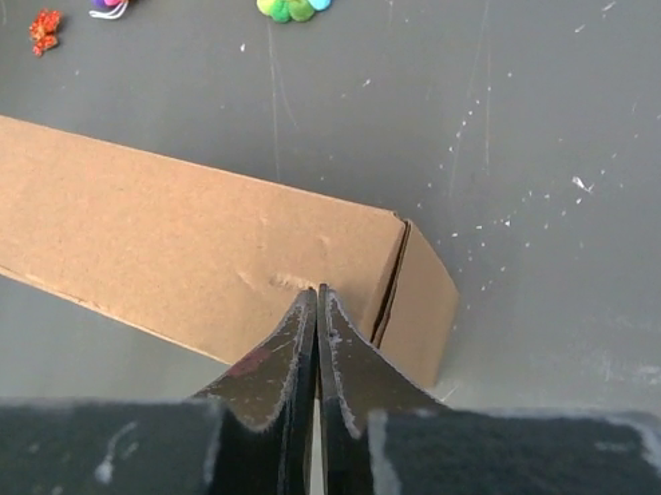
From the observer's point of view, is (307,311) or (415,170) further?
(415,170)

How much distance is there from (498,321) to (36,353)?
357mm

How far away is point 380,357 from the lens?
9.6cm

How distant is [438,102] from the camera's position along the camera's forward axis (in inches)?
14.05

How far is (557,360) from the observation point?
30.5 cm

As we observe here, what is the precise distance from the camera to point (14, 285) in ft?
1.459

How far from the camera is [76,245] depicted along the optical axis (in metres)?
0.189

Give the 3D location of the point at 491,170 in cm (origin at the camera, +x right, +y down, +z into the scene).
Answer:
(10.4, -5.0, 33.7)

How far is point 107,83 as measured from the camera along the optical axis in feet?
1.493

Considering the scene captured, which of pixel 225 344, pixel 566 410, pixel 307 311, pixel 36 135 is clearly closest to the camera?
pixel 307 311

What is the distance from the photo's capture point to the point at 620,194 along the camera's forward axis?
310 mm

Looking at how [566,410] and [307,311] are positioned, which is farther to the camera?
[566,410]

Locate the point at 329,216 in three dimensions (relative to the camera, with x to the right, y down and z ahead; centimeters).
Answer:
(0.0, -1.0, 16.7)

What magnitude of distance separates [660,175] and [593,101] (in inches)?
2.41

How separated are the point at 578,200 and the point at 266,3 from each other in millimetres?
273

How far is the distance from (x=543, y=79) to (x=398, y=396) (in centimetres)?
31.8

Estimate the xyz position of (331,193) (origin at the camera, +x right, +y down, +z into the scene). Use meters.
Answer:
(0.001, -0.038, 0.369)

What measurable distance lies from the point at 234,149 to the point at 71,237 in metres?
0.223

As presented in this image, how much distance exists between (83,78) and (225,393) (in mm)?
472

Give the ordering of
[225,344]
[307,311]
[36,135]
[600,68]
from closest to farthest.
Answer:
[307,311] → [225,344] → [36,135] → [600,68]

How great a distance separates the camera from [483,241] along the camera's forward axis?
33.0 centimetres

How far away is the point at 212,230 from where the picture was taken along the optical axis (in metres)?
0.176

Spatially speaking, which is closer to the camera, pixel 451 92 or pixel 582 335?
pixel 582 335
